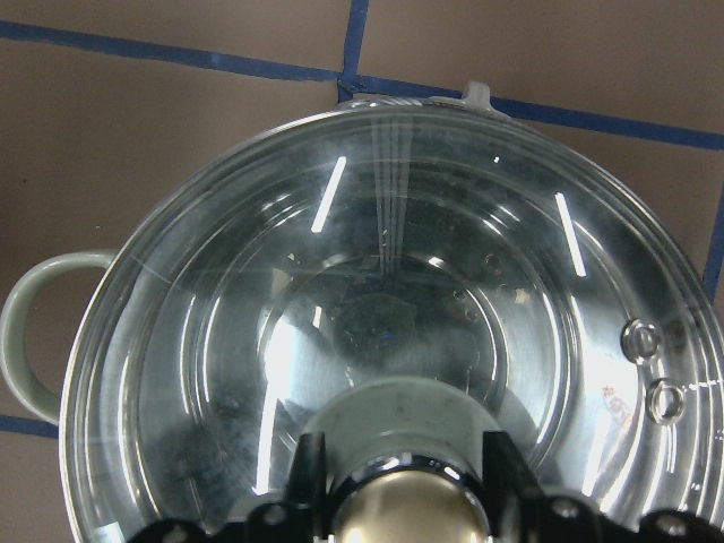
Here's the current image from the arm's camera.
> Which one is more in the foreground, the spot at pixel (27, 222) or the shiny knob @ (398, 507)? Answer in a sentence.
Of the spot at pixel (27, 222) and the shiny knob @ (398, 507), the lower depth value goes to the shiny knob @ (398, 507).
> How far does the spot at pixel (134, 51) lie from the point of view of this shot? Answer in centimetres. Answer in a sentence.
The estimated depth of the spot at pixel (134, 51) from the camera is 30.6 cm.
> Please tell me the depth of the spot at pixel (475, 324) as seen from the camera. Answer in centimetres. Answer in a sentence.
From the viewpoint of this photo, the spot at pixel (475, 324) is 23.5 cm away.
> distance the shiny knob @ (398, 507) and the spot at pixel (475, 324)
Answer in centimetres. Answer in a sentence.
The spot at pixel (475, 324) lies at a distance from the shiny knob @ (398, 507) of about 12.0 cm.
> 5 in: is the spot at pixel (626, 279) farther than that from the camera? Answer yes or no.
yes
